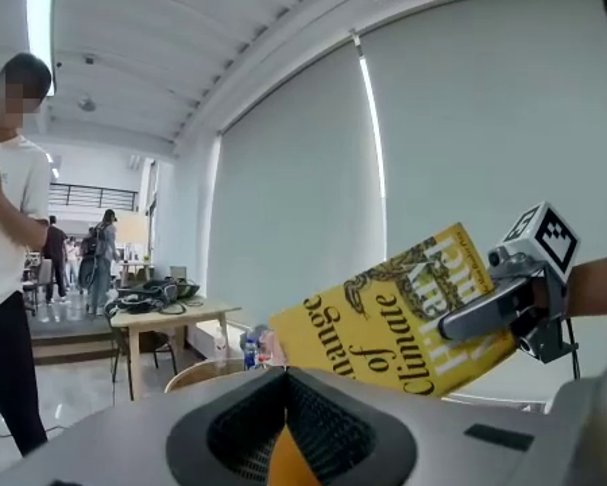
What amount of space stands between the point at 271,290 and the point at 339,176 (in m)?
0.859

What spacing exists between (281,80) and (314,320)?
1893 mm

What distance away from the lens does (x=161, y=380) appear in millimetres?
1256

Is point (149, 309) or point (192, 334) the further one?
point (192, 334)

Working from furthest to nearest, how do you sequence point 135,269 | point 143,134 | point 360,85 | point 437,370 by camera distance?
point 135,269 → point 143,134 → point 360,85 → point 437,370

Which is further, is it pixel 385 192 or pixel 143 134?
pixel 143 134

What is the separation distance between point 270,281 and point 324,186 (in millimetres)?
724

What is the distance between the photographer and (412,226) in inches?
33.46

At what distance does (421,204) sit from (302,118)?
0.979 m

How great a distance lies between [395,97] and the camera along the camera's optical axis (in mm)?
914

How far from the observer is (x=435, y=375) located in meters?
0.169

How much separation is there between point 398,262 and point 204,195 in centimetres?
212.7

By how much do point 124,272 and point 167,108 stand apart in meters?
2.240

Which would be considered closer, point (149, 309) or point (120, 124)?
point (149, 309)

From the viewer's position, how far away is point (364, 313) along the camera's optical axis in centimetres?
20.4

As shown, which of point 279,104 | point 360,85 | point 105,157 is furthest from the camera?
point 105,157

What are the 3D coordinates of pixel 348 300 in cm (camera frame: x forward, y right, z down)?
(21.2, 4.9, 6.1)

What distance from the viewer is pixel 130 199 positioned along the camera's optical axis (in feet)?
16.647

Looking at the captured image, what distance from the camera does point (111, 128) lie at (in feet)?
6.102

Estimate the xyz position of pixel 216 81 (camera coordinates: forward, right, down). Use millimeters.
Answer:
(1687, -822, -1648)

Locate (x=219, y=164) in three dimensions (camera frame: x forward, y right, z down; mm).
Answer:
(2016, -876, -858)

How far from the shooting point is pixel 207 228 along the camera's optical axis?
6.425 ft

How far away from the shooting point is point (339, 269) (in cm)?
108.2
